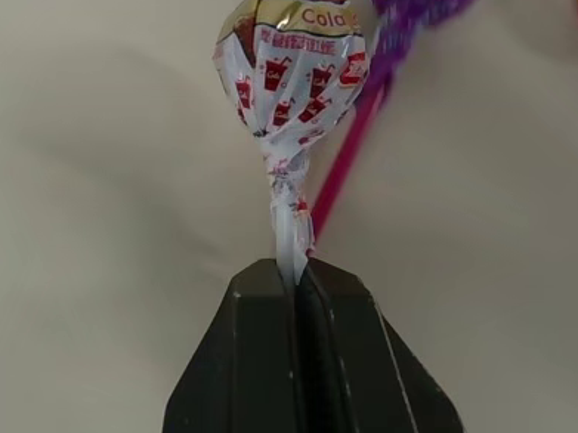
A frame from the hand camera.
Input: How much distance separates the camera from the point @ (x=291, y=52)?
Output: About 3.8 in.
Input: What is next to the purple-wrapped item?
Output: The lollipop in the Cola wrapper.
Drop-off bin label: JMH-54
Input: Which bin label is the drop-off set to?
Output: The drop-off bin label is JMH-54.
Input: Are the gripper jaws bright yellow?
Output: No, they're black.
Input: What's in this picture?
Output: A dark gripper is at the stem of a cola-wrapped lollipop, with a purple-wrapped item on a pink stick behind it, over a plain pale surface.
